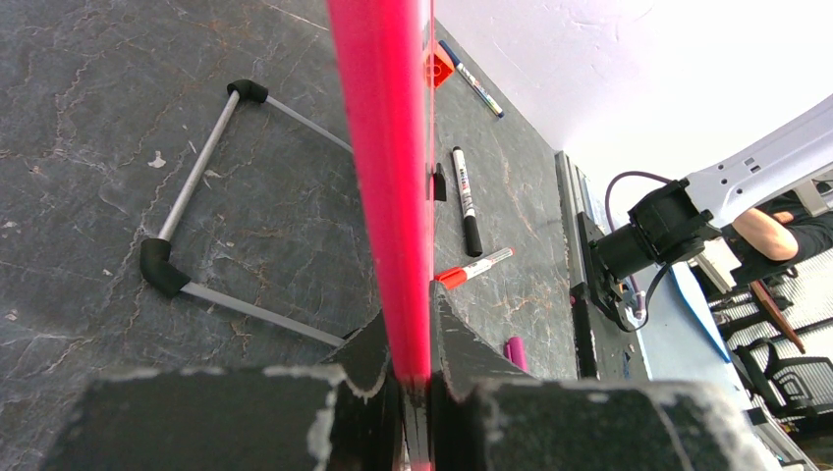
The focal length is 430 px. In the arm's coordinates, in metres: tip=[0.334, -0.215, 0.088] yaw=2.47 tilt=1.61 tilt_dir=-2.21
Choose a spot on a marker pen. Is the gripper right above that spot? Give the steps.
Marker pen: pixel (455, 275)
Spot straight below the gripper: (301, 374)
Gap right in the image ≈ 0.104 m
Gap up in the image ≈ 0.108 m
Image right, in the arm's axes = (cos(yaw), sin(yaw)) = (cos(2.47), sin(2.47)) = (-0.783, 0.622)
Image up, in the arm's axes = (-sin(yaw), cos(yaw)) = (-0.622, -0.783)
Move = gap right × image right + gap up × image up = 0.104 × (-0.783, 0.622) + 0.108 × (-0.622, -0.783) = (-0.149, -0.020) m
Target = tip + move = (0.334, -0.215) + (-0.149, -0.020) = (0.185, -0.235) m
Length of the move = √((-0.149)² + (-0.020)²) = 0.150 m
Lined up (within 0.02 m)? 0.150 ≥ 0.02, so no
